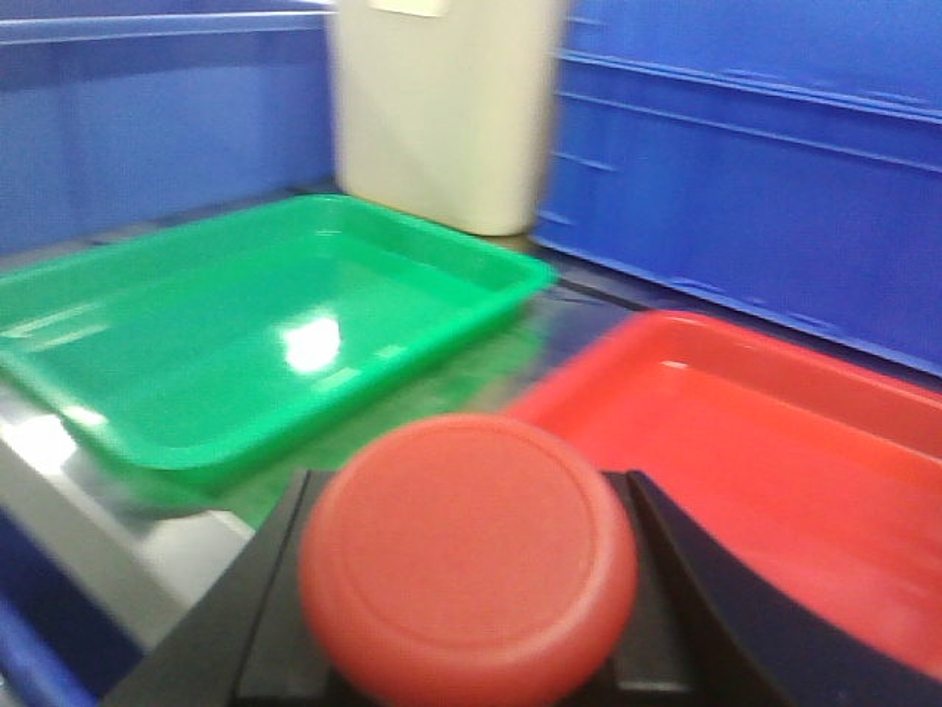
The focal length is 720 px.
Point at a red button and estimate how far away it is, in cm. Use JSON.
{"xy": [468, 567], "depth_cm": 7.9}
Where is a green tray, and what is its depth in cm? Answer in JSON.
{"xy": [195, 346], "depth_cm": 45.9}
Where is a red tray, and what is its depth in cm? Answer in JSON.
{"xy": [802, 455], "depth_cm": 40.1}
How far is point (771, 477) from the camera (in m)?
0.384
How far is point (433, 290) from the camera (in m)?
0.556
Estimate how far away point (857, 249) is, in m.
0.490
